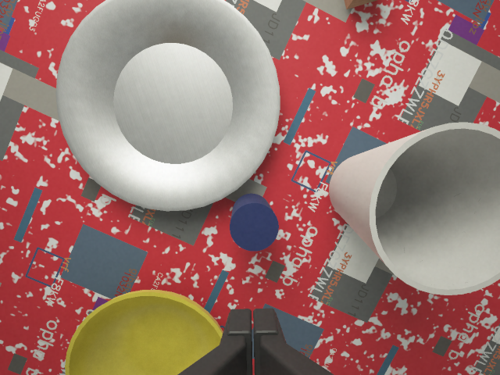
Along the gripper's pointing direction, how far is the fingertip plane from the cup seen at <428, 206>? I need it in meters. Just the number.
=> 0.084
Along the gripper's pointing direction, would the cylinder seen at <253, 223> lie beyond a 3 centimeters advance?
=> yes
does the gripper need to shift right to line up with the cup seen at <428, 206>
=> yes
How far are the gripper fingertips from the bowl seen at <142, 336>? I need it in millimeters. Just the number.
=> 168
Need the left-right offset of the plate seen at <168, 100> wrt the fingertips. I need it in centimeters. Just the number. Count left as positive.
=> 6.7
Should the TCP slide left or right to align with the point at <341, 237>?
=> right
